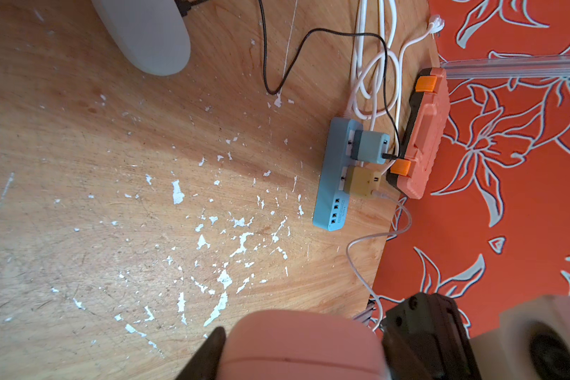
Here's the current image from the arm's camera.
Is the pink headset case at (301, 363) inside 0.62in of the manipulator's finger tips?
nope

